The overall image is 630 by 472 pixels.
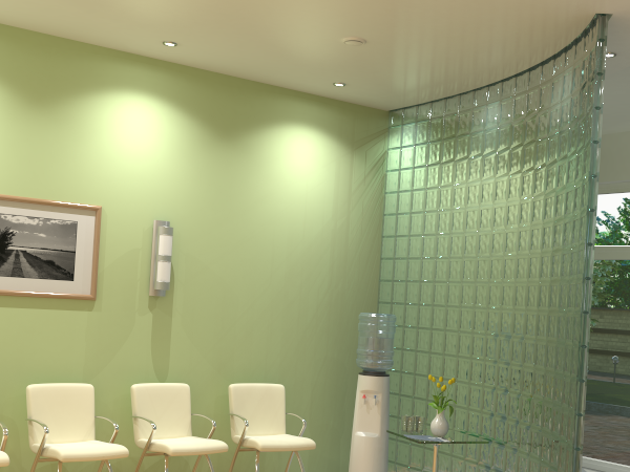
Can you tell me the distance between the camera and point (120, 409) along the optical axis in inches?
277

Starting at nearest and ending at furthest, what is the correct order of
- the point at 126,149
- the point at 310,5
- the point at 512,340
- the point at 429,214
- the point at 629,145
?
the point at 310,5, the point at 512,340, the point at 126,149, the point at 429,214, the point at 629,145

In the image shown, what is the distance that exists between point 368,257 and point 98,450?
125 inches

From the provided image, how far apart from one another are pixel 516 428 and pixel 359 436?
1341 mm

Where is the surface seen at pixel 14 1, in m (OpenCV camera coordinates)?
(-1.90, -1.48, 6.12)

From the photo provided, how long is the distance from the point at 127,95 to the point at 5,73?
35.0 inches

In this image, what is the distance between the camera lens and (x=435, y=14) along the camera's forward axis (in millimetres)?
5706

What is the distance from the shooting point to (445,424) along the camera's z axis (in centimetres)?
687

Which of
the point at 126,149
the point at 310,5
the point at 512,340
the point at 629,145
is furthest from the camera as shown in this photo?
the point at 629,145

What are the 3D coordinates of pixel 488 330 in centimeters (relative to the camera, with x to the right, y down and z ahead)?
(132, 72, 701)

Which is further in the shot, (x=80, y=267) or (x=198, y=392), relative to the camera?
(x=198, y=392)

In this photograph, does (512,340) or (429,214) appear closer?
(512,340)

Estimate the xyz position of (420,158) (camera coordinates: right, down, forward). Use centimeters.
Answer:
(92, -67, 813)

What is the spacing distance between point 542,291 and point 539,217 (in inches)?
20.7

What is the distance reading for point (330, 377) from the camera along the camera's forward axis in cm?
814

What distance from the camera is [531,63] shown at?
21.7ft

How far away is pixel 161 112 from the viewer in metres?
7.30

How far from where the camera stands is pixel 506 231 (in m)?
6.90

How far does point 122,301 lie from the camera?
7075mm

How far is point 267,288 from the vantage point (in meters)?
7.80

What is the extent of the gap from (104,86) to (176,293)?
164 centimetres

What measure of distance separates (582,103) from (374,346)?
2567mm

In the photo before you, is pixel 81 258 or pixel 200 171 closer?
pixel 81 258
